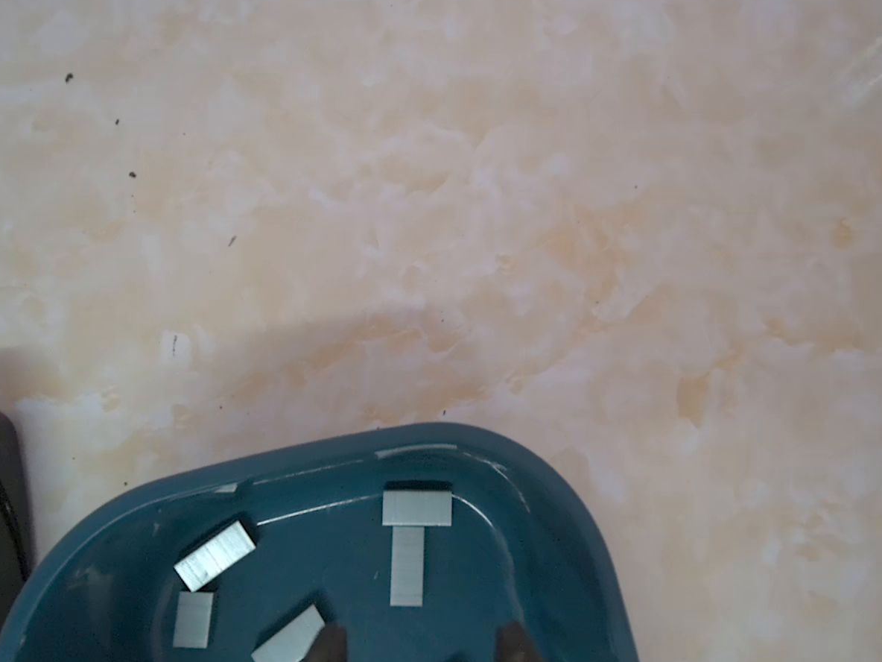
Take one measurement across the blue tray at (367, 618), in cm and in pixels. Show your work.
True size: about 16.0 cm
Edges: (9, 618), (626, 618)
Apparent size = 626 - 9 = 617 px
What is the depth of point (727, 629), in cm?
20.2
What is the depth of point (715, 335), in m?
0.226
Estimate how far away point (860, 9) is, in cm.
26.8
